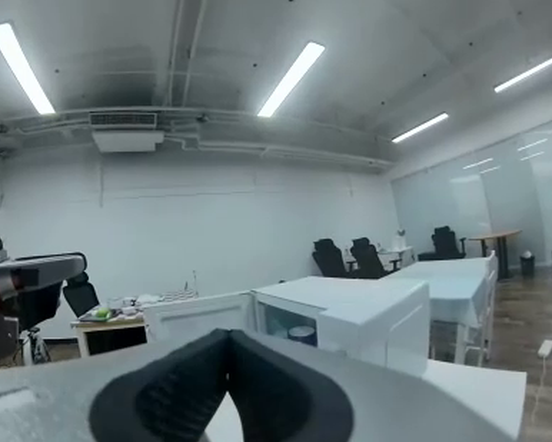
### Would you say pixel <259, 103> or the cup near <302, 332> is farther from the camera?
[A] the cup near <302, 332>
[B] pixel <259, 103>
[B]

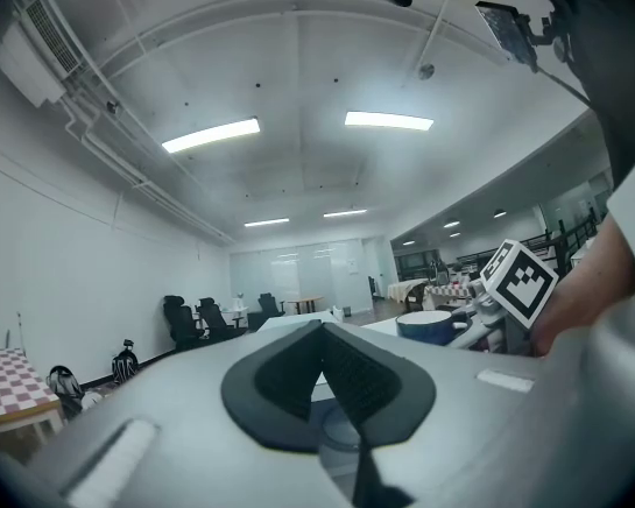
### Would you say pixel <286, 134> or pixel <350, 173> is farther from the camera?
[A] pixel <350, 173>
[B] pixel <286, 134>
[A]

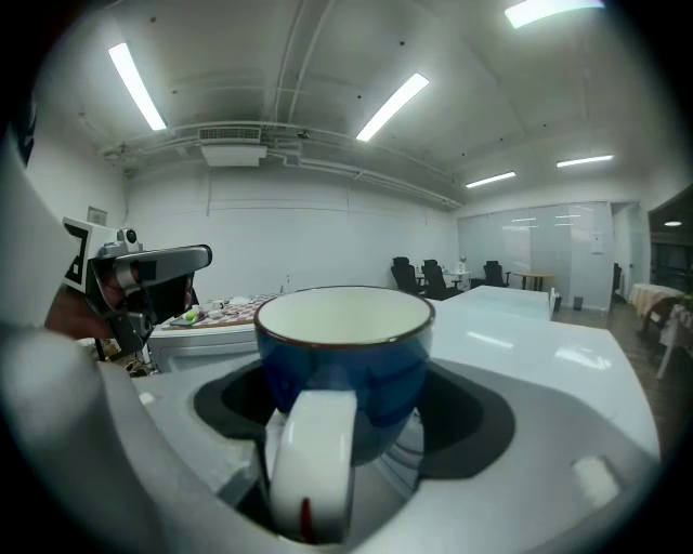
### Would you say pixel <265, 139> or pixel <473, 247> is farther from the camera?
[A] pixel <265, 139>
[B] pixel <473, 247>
[B]

